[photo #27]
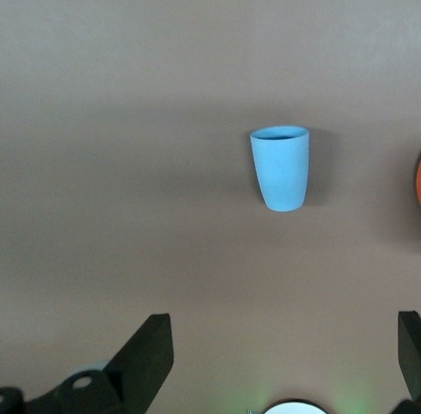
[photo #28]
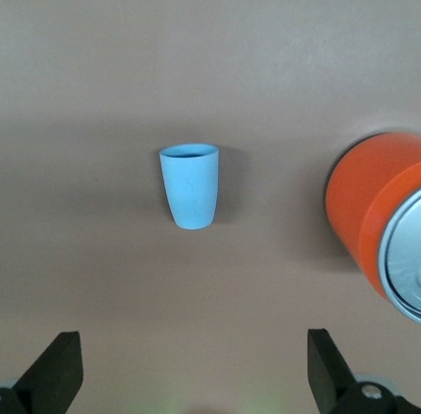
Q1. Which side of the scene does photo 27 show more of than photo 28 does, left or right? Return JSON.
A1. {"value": "left"}

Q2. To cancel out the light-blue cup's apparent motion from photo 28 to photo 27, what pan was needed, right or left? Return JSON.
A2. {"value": "right"}

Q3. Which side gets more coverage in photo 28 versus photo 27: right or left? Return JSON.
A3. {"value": "right"}

